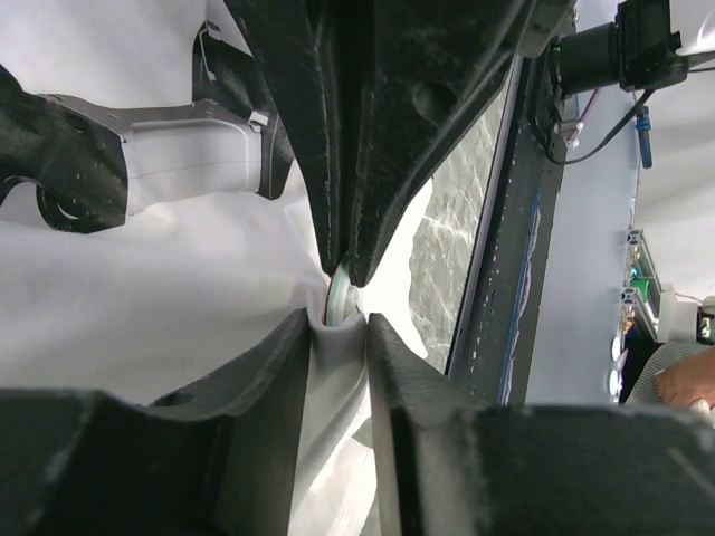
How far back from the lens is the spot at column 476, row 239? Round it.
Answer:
0.37 m
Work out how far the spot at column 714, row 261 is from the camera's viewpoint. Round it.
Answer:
1.29 m
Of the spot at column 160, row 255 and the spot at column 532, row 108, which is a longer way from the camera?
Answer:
The spot at column 532, row 108
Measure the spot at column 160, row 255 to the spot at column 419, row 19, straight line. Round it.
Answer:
0.13 m
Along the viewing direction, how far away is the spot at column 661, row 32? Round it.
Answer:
0.39 m
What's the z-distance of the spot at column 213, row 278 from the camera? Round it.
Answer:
0.16 m
